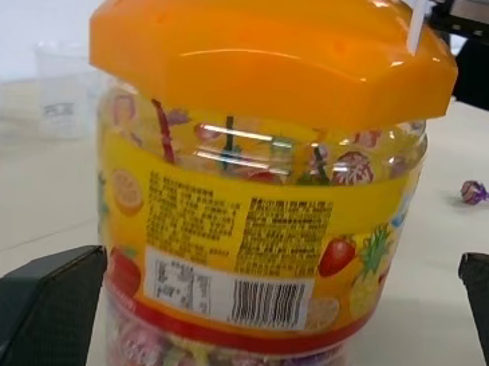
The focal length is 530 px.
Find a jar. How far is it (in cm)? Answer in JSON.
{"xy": [267, 105], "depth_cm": 14.6}
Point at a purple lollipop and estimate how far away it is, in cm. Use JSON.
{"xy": [472, 192], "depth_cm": 49.2}
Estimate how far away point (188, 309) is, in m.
0.179
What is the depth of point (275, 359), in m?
0.193
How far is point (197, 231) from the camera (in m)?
0.163
